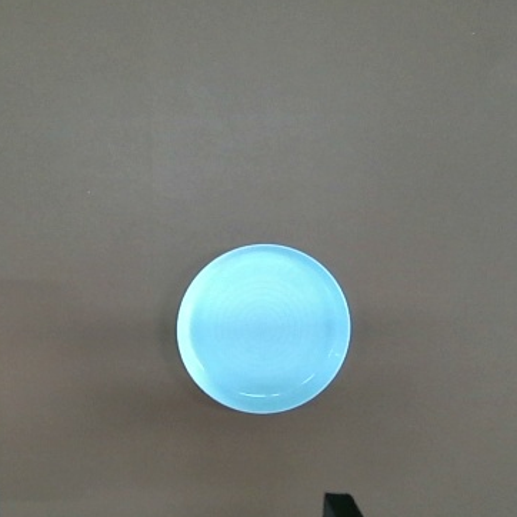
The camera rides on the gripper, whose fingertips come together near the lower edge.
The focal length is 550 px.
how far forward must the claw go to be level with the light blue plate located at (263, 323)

0.437 metres

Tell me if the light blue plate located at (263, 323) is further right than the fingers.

yes

